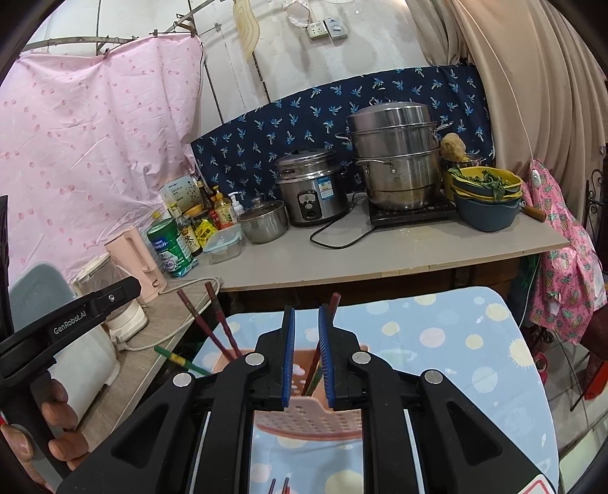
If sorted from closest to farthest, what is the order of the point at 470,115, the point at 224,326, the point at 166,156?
the point at 224,326, the point at 470,115, the point at 166,156

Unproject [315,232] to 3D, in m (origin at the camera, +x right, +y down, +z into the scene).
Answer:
(0.035, -0.077, 0.801)

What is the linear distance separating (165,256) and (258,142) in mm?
657

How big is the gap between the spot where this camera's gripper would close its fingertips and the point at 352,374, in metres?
0.059

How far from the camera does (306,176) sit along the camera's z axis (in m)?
0.768

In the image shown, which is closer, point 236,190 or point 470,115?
point 470,115

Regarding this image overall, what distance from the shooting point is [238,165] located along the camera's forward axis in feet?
3.607

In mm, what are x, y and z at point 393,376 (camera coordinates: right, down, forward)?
(28, 39, 65)

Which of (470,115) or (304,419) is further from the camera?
(470,115)

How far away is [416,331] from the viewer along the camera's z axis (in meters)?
0.384

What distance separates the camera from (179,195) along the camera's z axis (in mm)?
1010

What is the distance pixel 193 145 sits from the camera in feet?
3.482

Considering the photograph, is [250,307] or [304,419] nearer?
[304,419]

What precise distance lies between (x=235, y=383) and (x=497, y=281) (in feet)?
2.734

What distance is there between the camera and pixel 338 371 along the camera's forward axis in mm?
73

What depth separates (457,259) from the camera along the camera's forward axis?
474 millimetres

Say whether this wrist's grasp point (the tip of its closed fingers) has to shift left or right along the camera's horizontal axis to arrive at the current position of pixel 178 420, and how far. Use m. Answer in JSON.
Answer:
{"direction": "left", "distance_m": 0.036}

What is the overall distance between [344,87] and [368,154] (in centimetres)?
43.1

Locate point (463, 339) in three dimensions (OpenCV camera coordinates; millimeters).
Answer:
(275, 147, 323)

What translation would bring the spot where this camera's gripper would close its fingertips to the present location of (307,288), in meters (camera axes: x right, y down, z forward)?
(0.005, 0.050, 0.490)

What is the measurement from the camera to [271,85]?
3.049 feet

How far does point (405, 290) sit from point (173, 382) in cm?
62.9

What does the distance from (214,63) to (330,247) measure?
3.881 feet

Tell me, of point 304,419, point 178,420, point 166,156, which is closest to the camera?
point 178,420

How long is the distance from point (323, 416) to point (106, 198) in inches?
36.12

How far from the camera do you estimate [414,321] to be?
0.406 metres

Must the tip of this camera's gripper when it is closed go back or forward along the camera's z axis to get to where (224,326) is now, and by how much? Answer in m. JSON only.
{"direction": "forward", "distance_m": 0.143}
